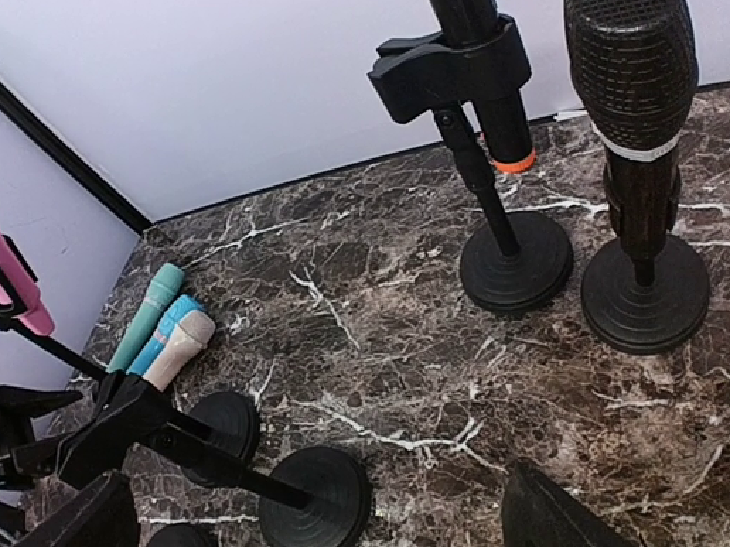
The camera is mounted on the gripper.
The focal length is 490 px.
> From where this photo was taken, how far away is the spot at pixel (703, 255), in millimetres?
346
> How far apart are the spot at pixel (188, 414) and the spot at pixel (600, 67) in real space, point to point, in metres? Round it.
0.53
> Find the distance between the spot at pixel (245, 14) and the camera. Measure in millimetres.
523
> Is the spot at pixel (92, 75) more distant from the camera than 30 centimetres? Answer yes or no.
Yes.
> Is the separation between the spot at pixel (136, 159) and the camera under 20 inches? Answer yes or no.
No.
